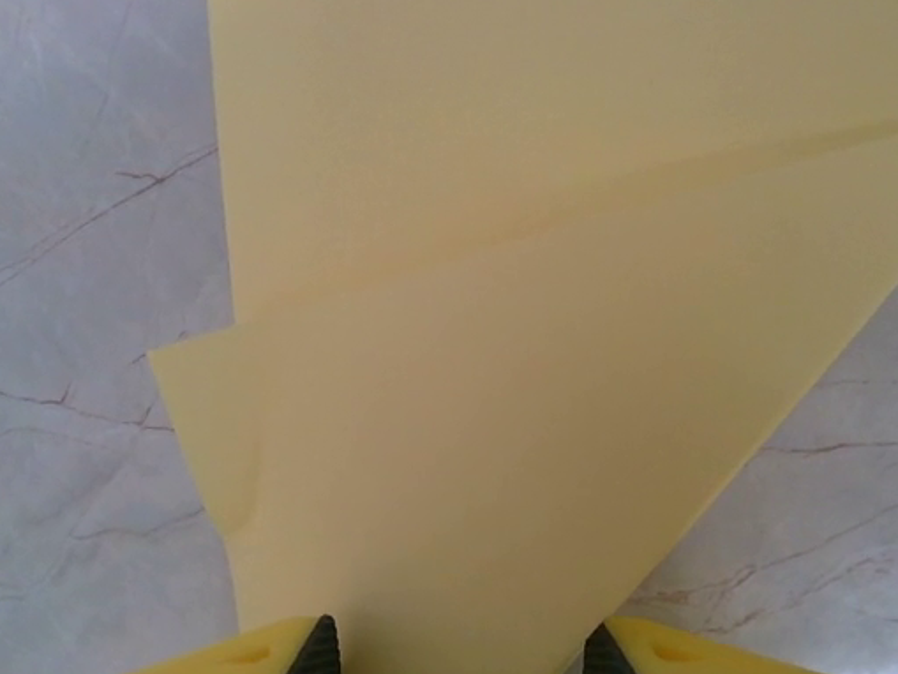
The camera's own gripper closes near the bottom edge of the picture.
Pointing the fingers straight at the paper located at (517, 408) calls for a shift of 0.9 cm right and 2.6 cm up.
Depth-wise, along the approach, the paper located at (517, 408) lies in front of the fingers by 2.2 cm.
